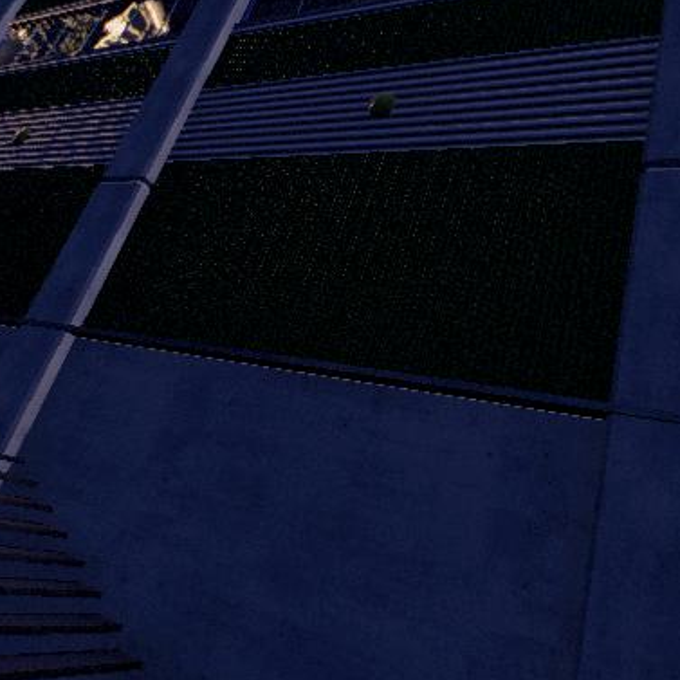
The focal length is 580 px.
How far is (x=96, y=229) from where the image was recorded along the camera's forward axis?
29.4 ft

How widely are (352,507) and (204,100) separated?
23.6 ft

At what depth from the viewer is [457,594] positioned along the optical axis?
15.7ft

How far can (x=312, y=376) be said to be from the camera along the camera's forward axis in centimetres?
632

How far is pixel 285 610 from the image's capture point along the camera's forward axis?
214 inches

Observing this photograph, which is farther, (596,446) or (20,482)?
(20,482)

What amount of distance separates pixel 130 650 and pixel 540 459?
172 inches

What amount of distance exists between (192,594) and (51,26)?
13770 millimetres

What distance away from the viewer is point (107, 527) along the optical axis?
6797 mm

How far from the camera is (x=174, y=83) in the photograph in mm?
9750

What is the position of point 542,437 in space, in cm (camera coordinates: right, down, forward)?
(177, 84, 492)

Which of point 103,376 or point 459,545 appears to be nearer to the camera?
point 459,545

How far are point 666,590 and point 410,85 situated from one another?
21.0 ft

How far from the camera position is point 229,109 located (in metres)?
9.11

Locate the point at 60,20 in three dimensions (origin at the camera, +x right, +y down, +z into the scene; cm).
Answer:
(-645, -749, 1390)

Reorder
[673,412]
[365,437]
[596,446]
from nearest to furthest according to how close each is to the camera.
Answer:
[673,412] → [596,446] → [365,437]

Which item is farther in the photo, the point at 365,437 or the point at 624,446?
the point at 365,437

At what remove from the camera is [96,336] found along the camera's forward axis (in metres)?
8.00

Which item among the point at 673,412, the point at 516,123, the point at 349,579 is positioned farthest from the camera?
the point at 516,123

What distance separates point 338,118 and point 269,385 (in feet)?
12.7

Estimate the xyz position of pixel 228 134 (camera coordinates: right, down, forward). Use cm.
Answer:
(-166, -314, 885)

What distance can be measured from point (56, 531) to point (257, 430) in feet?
8.36

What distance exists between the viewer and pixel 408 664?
4.75 m
